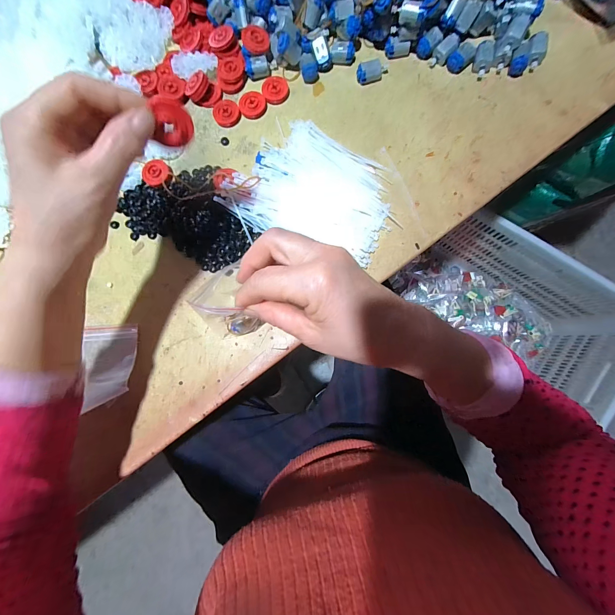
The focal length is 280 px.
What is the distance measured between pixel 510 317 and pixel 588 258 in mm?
486

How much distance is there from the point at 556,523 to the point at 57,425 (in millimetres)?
389

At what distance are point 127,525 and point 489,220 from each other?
58.04 inches

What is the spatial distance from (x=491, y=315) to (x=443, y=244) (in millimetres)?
274

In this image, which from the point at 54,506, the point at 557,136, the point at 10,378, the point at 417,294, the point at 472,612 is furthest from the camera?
the point at 417,294

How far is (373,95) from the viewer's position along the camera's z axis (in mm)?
338

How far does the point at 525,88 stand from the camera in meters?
0.322

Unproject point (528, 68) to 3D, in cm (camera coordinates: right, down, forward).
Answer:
(25.0, -27.0, 31.8)

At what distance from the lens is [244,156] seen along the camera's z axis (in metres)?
0.342

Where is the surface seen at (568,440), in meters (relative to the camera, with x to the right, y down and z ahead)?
(0.216, 0.110, 0.232)

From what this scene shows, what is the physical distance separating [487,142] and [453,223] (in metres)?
0.105

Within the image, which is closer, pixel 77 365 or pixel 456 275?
pixel 77 365

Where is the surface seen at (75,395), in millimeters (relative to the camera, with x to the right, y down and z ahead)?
(-196, 74, 237)

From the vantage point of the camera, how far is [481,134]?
320 millimetres

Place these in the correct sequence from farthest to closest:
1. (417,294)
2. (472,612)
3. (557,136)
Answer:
(417,294) → (557,136) → (472,612)

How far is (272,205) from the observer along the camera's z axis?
31.4cm

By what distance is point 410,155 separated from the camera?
32.5cm

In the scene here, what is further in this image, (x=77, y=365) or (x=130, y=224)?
(x=130, y=224)

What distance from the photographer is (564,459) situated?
0.226 meters

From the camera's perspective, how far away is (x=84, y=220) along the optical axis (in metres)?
0.184

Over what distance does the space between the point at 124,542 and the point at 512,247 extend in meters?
1.514

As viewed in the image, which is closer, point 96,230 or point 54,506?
point 96,230

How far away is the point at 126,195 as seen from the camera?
0.334 meters
